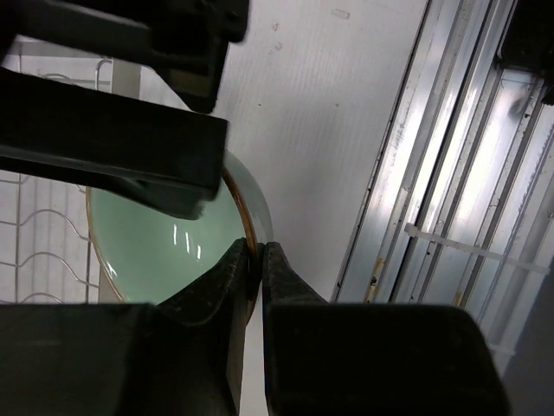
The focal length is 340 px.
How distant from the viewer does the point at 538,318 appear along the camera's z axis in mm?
243

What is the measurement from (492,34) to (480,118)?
0.186ft

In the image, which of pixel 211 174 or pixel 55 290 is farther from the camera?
pixel 55 290

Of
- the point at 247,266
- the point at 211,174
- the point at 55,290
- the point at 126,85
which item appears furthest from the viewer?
the point at 55,290

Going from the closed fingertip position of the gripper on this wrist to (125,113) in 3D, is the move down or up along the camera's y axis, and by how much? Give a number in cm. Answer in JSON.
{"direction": "up", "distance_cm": 4.1}

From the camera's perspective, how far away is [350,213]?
270 mm

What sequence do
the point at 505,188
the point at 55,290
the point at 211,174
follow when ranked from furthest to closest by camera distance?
the point at 55,290
the point at 505,188
the point at 211,174

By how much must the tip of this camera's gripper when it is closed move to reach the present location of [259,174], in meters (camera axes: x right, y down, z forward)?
(-0.004, -0.048, 0.138)

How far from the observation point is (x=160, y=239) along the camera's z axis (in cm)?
20.0

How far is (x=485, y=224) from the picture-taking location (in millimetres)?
247

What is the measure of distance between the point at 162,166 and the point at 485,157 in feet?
0.80

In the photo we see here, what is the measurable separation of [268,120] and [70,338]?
0.26 metres

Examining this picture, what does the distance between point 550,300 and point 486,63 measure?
0.17 m

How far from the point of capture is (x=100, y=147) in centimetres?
8.2

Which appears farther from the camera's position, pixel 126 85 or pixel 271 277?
pixel 126 85

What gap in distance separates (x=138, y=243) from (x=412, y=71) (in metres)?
0.23

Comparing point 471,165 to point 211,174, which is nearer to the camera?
point 211,174

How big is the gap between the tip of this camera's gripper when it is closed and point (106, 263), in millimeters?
97

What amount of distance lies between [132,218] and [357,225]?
6.57 inches

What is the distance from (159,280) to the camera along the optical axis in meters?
0.20

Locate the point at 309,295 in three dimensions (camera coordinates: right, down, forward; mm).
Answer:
(10, 21, 87)

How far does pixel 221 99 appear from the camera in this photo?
289 mm

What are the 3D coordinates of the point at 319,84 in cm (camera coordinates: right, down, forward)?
(3.9, -9.9, 26.6)

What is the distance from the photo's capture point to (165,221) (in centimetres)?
19.7

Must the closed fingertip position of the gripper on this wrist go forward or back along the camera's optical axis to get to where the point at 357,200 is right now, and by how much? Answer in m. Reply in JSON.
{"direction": "forward", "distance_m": 0.118}

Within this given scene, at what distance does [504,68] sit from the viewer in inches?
9.22

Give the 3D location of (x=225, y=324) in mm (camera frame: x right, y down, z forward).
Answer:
(-9, 23, 69)
